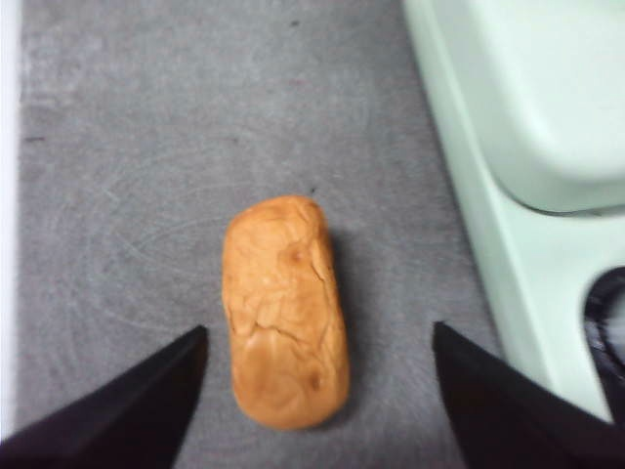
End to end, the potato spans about 8.9 centimeters.
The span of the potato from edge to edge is 4.3 centimeters.
